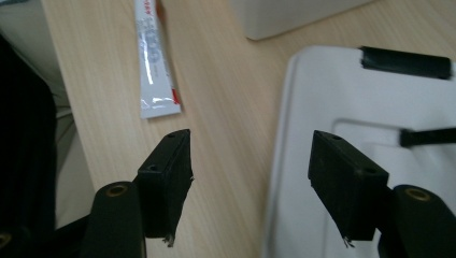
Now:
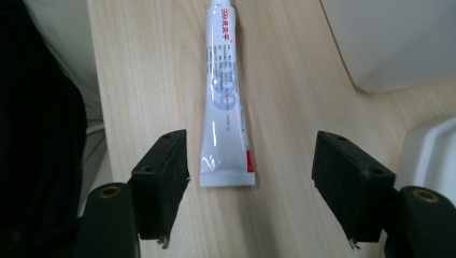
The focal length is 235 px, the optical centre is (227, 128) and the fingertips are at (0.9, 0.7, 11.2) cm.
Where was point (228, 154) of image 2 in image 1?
[159, 92]
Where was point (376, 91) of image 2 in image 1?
[259, 38]
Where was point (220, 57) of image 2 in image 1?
[145, 27]
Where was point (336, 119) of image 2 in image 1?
[236, 63]
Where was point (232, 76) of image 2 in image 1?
[155, 39]
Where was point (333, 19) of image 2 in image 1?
out of view
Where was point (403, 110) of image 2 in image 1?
[282, 50]
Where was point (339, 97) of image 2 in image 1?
[237, 47]
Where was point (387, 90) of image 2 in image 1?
[269, 36]
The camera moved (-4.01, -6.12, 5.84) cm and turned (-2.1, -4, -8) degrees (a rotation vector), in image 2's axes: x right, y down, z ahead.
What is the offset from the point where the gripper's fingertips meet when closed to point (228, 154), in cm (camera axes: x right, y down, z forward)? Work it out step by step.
In image 1: (159, 92)
Lens distortion: small
Without the rotation = (159, 92) rotated by (2.1, 4, 8) degrees = (182, 76)
Shift in y = 76 − 154 = -78 px
Pixels from centre = 76 − 128 = -52 px
Depth = (focal length × move down − pixels from centre × move ahead) / shift = (235 × (-6.12) − (-52) × 5.84) / (-78) = (-1438.2 − (-303.68)) / (-78) = -1134.52 / (-78) = 14.5 cm
Right of the camera = (x − centre x) × depth / focal length = (228 − 227) × 14.5 / 235 = 0.1 cm
Down from the camera = (y − centre y) × depth / focal length = (154 − 128) × 14.5 / 235 = 1.6 cm
Offset = (right, down, depth) − fingertips = (0.1, 1.6, 14.5) − (0.9, 0.7, 11.2) = (-0.8, 0.9, 3.3) cm
Between the fingers? no
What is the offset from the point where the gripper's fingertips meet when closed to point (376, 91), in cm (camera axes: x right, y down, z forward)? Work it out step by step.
In image 1: (259, 38)
Lens distortion: small
Without the rotation = (259, 38) rotated by (2.1, 4, 8) degrees = (290, 33)
Shift in x = 290 − 376 = -86 px
Pixels from centre = 290 − 227 = 63 px
Depth = (focal length × move right − pixels from centre × move ahead) / shift = (235 × (-4.01) − 63 × 5.84) / (-86) = (-942.35 − 367.92) / (-86) = -1310.27 / (-86) = 15.2 cm
Right of the camera ≈ 9.8 cm
Down from the camera ≈ -2.4 cm
Offset = (right, down, depth) − fingertips = (9.8, -2.4, 15.2) − (0.9, 0.7, 11.2) = (8.9, -3.1, 4.0) cm
Between the fingers? no
